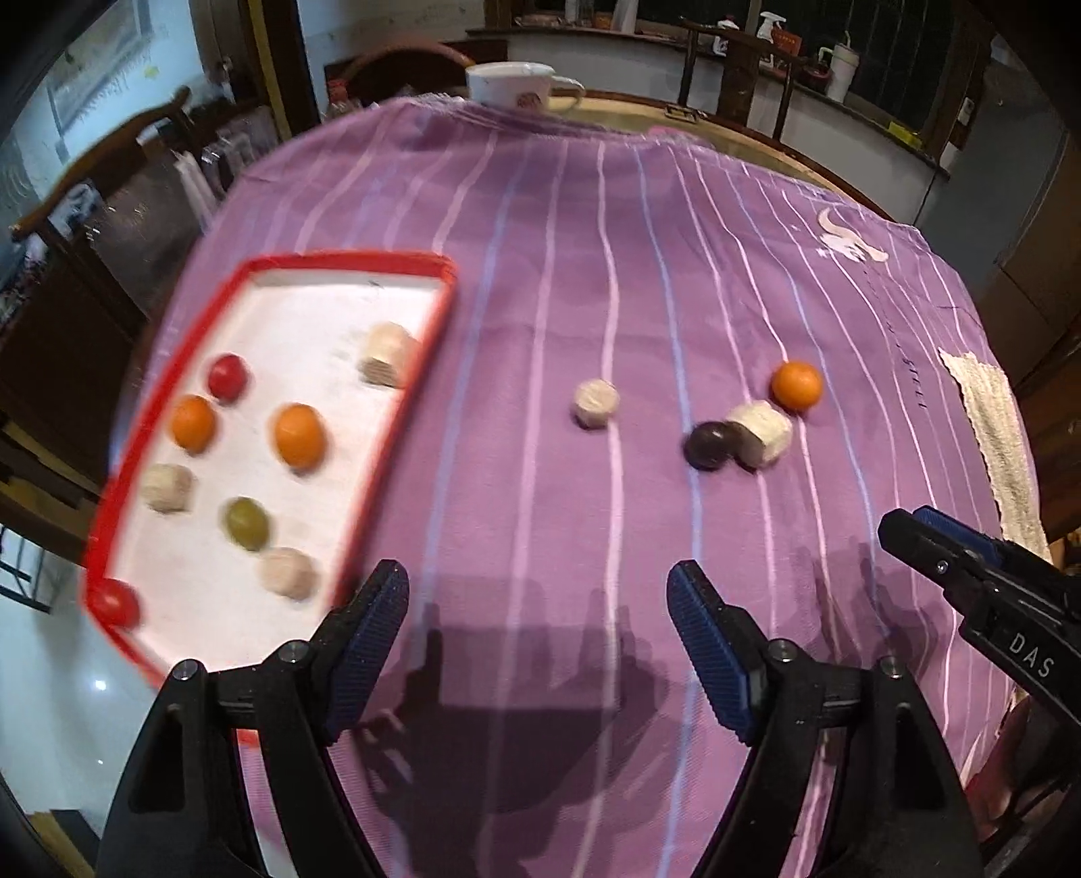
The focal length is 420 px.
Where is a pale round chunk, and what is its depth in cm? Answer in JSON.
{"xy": [595, 404], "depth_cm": 21.0}
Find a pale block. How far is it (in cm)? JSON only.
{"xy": [762, 433], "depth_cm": 19.3}
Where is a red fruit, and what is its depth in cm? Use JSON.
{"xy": [227, 377], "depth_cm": 21.0}
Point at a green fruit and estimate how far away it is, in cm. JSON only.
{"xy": [245, 522], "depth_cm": 17.0}
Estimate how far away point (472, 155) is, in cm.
37.0
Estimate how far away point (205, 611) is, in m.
0.16
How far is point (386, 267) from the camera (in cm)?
25.8
